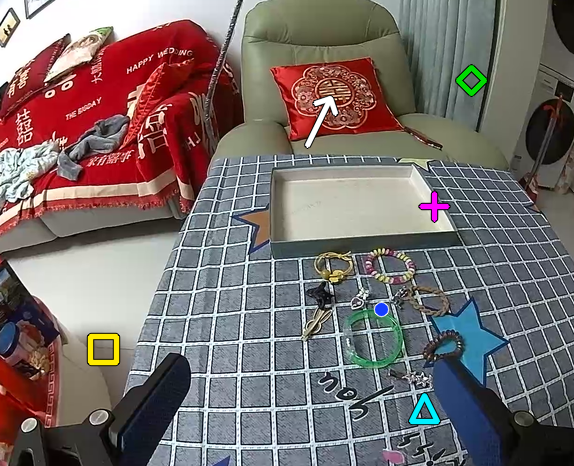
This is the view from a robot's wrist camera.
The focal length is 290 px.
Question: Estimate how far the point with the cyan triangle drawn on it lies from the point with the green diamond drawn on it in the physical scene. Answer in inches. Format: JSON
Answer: {"result_in": 47.9}

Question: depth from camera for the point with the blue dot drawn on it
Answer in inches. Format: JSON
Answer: {"result_in": 13.7}

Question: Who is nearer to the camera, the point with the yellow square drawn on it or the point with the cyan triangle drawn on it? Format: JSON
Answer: {"result": "point with the cyan triangle drawn on it"}

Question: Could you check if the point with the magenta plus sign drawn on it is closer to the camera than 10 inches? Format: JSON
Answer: {"result": false}

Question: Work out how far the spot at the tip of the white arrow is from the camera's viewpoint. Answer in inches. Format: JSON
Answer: {"result_in": 38.4}

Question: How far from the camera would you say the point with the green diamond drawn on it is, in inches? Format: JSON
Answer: {"result_in": 35.2}

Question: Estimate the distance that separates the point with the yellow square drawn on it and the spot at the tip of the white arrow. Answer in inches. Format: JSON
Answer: {"result_in": 50.3}

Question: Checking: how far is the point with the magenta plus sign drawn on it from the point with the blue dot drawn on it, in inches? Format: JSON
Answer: {"result_in": 9.5}

